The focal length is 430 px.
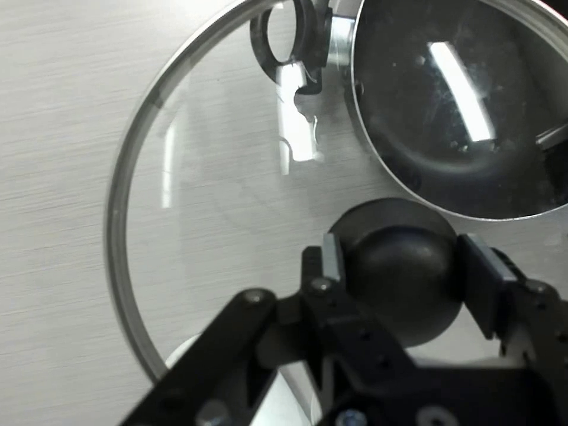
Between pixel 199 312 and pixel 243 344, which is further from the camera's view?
pixel 199 312

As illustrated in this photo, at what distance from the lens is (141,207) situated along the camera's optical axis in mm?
449

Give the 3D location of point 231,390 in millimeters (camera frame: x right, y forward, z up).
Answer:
(-11, 93, -38)

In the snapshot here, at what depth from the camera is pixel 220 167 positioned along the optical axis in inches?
17.10

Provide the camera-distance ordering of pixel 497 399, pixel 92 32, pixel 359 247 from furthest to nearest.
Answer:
pixel 92 32
pixel 359 247
pixel 497 399

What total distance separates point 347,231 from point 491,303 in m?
0.06

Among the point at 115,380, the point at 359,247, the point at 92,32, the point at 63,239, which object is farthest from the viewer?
the point at 115,380

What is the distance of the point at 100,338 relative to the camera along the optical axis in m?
0.49

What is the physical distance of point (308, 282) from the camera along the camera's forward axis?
5.04 inches

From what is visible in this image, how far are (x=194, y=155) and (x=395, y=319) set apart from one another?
32.3 cm

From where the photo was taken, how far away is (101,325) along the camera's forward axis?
48.7 centimetres

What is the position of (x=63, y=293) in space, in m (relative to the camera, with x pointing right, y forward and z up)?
(-0.231, 0.478, -0.085)

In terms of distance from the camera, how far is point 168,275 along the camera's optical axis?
466 mm

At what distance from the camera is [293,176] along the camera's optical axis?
1.420 ft

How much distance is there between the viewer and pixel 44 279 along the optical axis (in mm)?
475

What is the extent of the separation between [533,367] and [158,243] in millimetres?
412

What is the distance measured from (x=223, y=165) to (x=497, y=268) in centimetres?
33.1

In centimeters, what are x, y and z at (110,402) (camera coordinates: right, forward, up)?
(-19.7, 51.3, -21.6)

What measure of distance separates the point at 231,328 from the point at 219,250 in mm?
354

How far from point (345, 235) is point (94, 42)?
359 mm

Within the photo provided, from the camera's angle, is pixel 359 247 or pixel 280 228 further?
pixel 280 228

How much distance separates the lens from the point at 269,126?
422 millimetres

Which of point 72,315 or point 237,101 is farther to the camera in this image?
point 72,315
